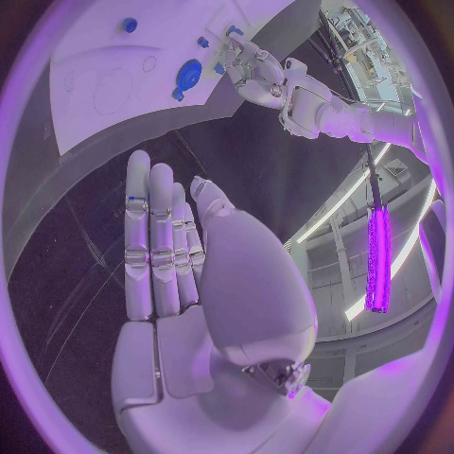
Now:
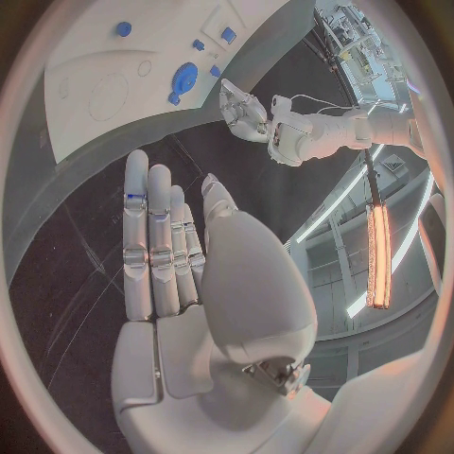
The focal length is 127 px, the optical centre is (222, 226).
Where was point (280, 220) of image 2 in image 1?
[281, 220]
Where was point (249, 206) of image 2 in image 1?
[249, 205]
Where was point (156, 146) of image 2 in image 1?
[159, 141]
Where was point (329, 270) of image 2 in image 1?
[329, 272]
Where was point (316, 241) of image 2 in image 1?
[317, 242]
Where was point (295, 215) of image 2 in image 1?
[296, 215]
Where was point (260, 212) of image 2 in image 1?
[261, 211]
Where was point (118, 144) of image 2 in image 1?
[122, 138]
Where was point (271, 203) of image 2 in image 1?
[273, 203]
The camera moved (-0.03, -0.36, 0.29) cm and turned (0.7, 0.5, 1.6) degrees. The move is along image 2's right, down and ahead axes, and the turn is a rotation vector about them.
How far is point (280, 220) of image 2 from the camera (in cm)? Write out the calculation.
Same point in image 1: (281, 220)
Lens distortion: small
Without the rotation = (281, 220) rotated by (-0.7, -0.5, -1.6) degrees = (279, 220)
Disparity in x = 279 - 280 = -1 px, too small to triangulate
Depth: about 117.0 cm
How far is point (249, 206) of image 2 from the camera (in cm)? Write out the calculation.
Same point in image 1: (249, 205)
Lens distortion: small
Without the rotation = (249, 205) rotated by (-0.7, -0.5, -1.6) degrees = (247, 206)
Disparity in x = 247 - 249 = -2 px, too small to triangulate
Depth: about 113.0 cm
